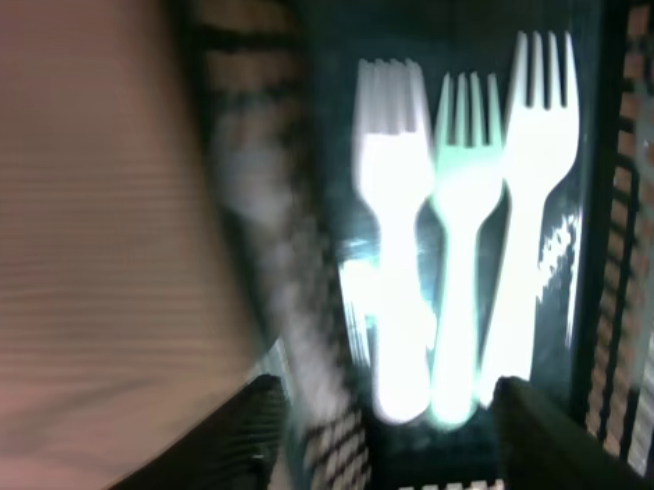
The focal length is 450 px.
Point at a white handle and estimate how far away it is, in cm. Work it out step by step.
Location: (452, 408)
Edges: (439, 327), (476, 329)
Span in pixels = sqrt((476 - 439)^2 + (329 - 327)^2) = 37 px
Actual span: about 1.7 cm
Distance from the camera = focal length * actual span / span in pixels = 450 * 1.7 / 37 = 20.7 cm
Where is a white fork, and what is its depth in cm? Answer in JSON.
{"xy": [394, 157], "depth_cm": 16.8}
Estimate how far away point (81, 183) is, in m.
0.178
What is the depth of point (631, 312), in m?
0.160
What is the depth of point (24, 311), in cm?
20.1
